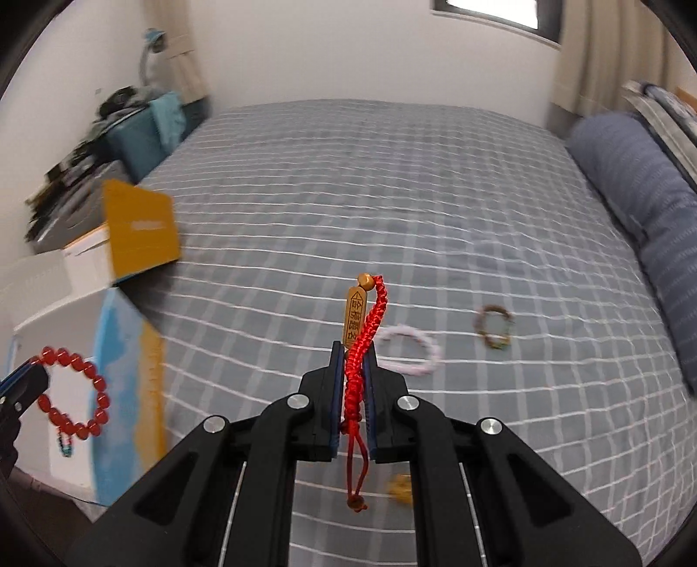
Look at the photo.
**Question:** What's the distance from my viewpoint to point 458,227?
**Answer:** Approx. 44 cm

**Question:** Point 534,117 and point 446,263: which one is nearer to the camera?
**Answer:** Point 446,263

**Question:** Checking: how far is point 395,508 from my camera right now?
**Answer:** Approx. 18 cm

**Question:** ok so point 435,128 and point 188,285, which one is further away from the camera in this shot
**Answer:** Point 435,128

